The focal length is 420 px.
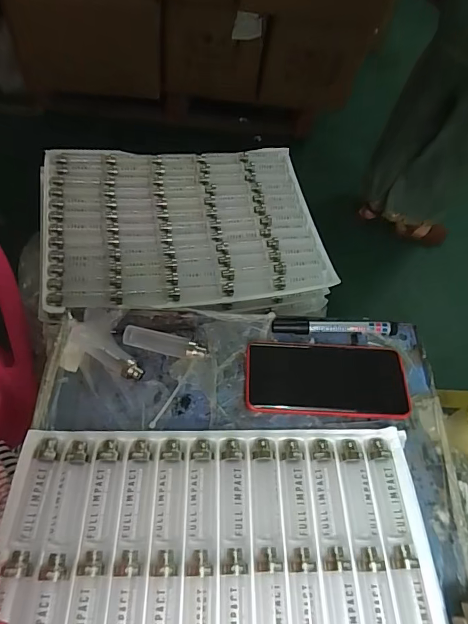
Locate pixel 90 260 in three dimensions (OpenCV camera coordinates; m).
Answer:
(-0.221, -0.079, 0.655)

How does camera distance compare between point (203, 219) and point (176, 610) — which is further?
point (203, 219)

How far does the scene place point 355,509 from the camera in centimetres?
35.8

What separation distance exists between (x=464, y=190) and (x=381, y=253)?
33.8 centimetres

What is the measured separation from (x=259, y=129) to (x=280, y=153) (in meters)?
1.081

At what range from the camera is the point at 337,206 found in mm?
1530

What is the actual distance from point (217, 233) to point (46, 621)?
0.570m

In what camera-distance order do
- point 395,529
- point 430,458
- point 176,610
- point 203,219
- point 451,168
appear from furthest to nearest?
point 451,168 → point 203,219 → point 430,458 → point 395,529 → point 176,610

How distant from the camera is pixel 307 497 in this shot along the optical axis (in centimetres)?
35.4

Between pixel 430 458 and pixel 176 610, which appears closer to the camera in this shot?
pixel 176 610

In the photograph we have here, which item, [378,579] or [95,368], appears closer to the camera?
[378,579]

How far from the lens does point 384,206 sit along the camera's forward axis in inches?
57.85

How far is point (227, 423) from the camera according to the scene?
401 millimetres

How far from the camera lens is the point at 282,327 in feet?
1.504

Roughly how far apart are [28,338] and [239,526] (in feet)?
1.925

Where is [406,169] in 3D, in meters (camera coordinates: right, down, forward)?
(0.542, -0.445, 1.330)

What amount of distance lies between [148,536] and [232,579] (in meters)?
0.072

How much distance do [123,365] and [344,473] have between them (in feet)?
0.747

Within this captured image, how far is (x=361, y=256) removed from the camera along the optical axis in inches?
61.55

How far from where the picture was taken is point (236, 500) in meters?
0.349

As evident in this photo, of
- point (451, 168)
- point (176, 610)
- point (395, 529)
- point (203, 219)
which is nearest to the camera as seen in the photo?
point (176, 610)

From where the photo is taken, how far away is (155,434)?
15.17 inches

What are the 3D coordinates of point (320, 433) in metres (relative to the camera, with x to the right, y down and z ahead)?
(0.080, 0.112, 0.393)
